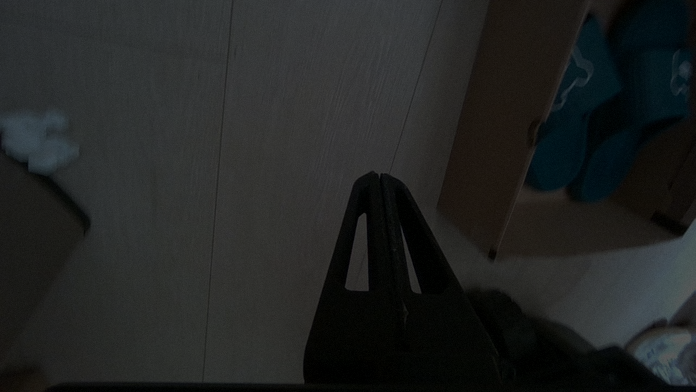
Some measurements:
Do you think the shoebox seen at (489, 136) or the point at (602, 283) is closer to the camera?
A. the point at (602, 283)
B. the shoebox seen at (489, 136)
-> B. the shoebox seen at (489, 136)
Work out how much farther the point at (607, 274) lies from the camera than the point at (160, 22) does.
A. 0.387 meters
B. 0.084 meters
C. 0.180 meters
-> A. 0.387 meters
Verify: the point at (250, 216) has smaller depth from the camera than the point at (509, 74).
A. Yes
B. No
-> B. No
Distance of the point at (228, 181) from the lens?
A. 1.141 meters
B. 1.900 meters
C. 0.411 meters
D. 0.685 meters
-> C. 0.411 meters
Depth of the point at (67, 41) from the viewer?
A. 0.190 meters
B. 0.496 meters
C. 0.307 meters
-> C. 0.307 meters
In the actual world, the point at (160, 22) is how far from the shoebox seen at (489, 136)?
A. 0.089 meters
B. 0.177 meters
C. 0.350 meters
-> C. 0.350 meters
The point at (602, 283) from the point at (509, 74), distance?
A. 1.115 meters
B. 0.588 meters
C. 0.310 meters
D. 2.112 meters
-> B. 0.588 meters
